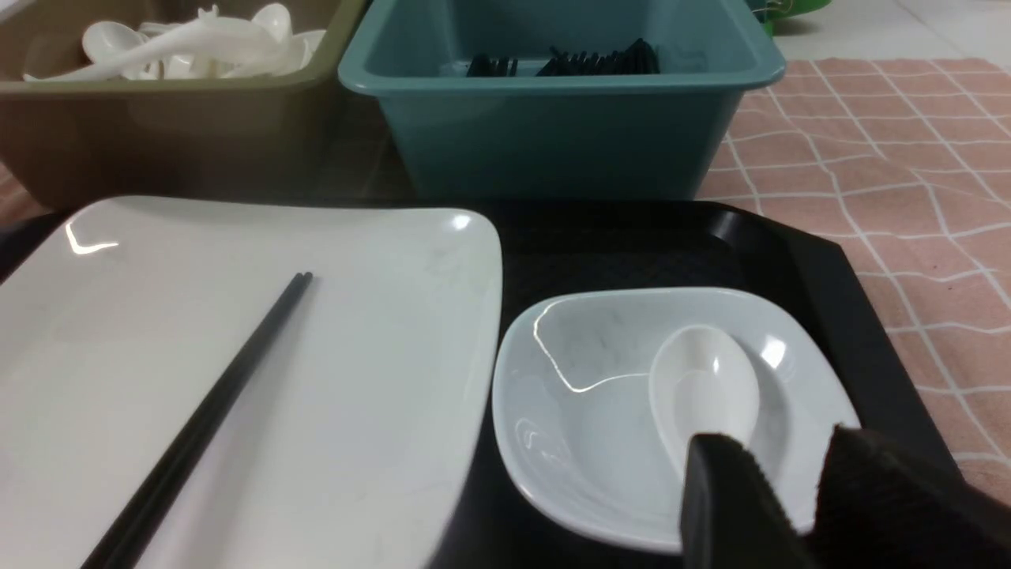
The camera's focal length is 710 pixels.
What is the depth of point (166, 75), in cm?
48.6
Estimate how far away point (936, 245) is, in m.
0.39
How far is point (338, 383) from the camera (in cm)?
31.6
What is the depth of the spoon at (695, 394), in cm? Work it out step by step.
Real span: about 4.4 cm
Opposite edges: (652, 412), (753, 370)
Span in the image = sqrt((753 - 652)^2 + (412 - 370)^2) = 109 px
Distance = focal length * real span / span in the image = 710 * 4.4 / 109 = 28.7 cm
